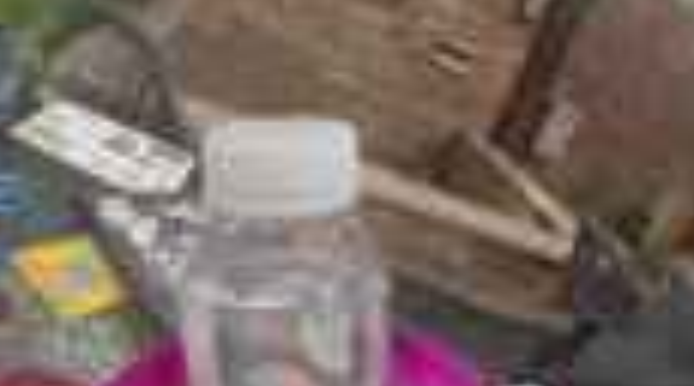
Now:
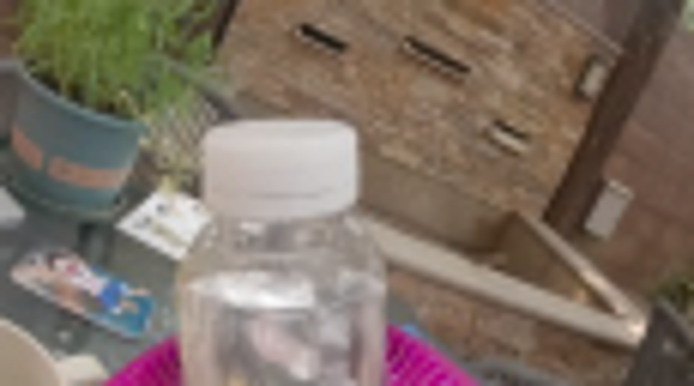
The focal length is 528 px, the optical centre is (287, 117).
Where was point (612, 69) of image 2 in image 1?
out of view
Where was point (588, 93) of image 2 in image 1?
[530, 15]
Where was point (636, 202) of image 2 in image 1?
[585, 124]
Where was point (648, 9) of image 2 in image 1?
out of view
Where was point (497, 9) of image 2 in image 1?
out of view
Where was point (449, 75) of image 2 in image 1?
out of view
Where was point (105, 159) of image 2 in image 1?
out of view
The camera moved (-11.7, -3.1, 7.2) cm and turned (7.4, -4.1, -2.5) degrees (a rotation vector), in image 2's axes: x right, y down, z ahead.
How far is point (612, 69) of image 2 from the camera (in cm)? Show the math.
In image 1: out of view, so can't triangulate
Depth by eye ≈ 301.7 cm
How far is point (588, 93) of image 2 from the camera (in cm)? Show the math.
In image 1: (530, 15)
Lens distortion: too large to triangulate
Depth by eye ≈ 304.1 cm
